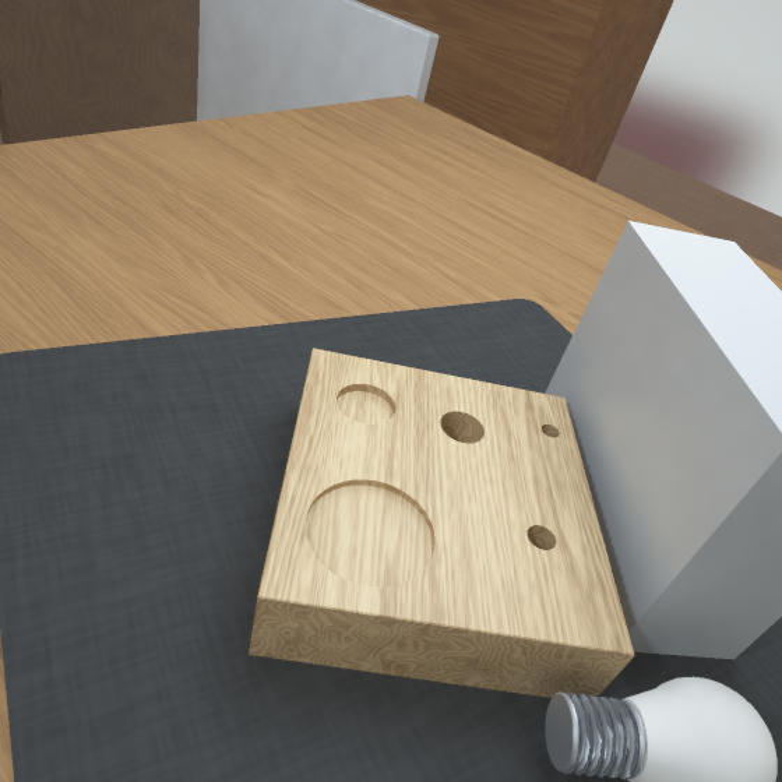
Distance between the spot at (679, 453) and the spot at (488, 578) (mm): 91 mm
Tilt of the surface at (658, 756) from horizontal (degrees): 46°
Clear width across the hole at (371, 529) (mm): 52 mm
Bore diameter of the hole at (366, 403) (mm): 29 mm
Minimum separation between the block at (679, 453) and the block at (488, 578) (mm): 6 mm
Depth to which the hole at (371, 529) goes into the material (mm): 4 mm
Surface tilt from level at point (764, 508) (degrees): 90°
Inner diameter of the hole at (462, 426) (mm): 22 mm
